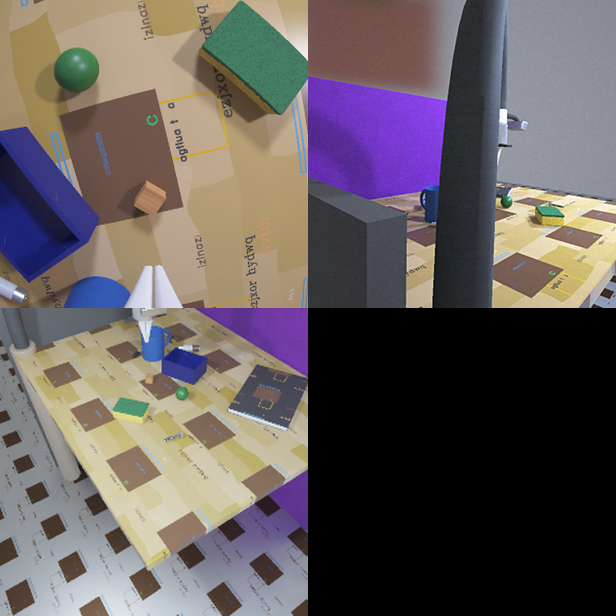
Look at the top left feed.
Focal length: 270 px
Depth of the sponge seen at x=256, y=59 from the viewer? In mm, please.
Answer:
That's 210 mm.
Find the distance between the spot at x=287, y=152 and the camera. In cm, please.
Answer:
It's 25.3 cm away.
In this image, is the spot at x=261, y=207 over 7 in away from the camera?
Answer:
Yes
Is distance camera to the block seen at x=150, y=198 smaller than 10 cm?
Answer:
No
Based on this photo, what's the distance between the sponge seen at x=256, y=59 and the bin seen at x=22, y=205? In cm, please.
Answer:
26.6 cm or so.
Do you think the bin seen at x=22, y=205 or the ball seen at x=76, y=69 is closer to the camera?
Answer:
That's the ball.
